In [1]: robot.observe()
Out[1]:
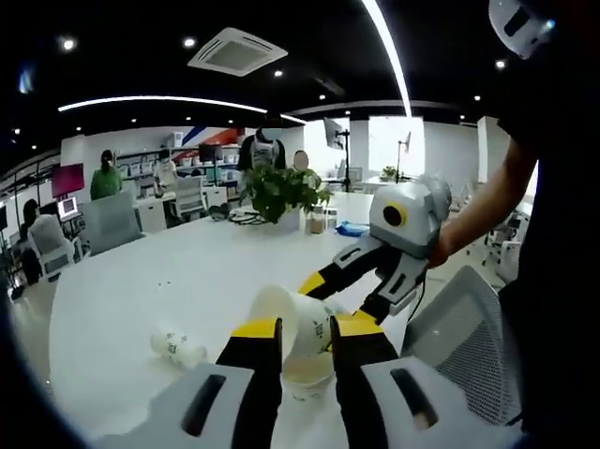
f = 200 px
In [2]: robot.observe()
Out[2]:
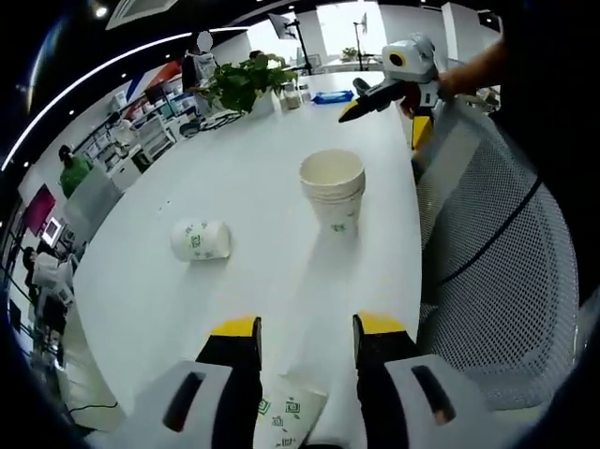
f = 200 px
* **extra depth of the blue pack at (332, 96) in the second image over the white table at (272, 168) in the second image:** 0.26 m
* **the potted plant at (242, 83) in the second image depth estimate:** 0.58 m
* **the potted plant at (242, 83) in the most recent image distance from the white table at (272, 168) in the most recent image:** 0.45 m
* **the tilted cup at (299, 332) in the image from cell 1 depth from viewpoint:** 0.12 m
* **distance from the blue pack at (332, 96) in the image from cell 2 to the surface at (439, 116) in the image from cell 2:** 0.56 m
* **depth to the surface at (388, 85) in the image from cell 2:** 0.25 m
